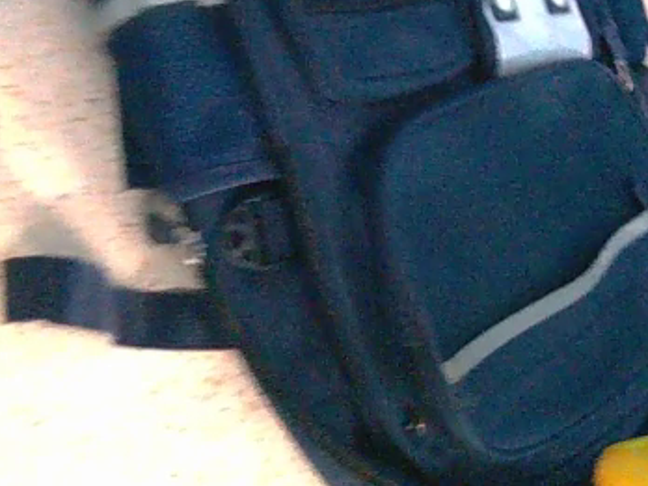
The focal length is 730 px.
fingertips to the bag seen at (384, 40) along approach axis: 0.244 meters.
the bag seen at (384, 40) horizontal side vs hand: Right.
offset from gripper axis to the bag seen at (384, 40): 0.023 meters to the right; 0.034 meters down.
